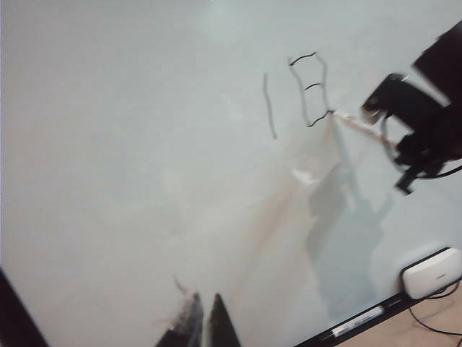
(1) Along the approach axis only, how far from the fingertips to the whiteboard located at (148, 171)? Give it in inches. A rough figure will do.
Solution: That'd be 14in.
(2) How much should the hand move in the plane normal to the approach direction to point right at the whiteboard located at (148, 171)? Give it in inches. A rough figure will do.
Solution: You'd move 5in left and 6in down.
